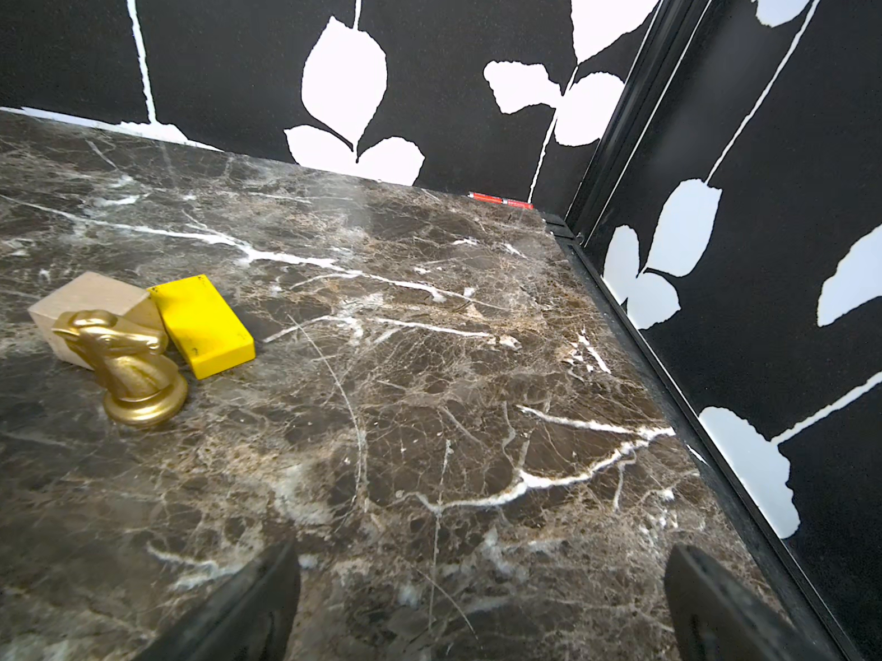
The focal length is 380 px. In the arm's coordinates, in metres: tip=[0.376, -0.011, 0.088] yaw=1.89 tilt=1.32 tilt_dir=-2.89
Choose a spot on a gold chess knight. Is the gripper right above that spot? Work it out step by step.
Gold chess knight: at (130, 373)
Where the gripper would land: (428, 644)
Offset right in the image ≈ -0.137 m
Offset up in the image ≈ 0.070 m
Image right, in the arm's axes = (cos(yaw), sin(yaw)) = (cos(1.89), sin(1.89)) = (-0.314, 0.949)
Image up, in the arm's axes = (-sin(yaw), cos(yaw)) = (-0.949, -0.314)
Move = offset right · image right + offset up · image up = -0.137 · (-0.314, 0.949) + 0.070 · (-0.949, -0.314) = (-0.023, -0.152) m
Goal = tip + move = (0.376, -0.011) + (-0.023, -0.152) = (0.353, -0.163) m
Length of the move = √((-0.023)² + (-0.152)²) = 0.154 m
Lined up (within 0.02 m)? 0.154 ≥ 0.02, so no
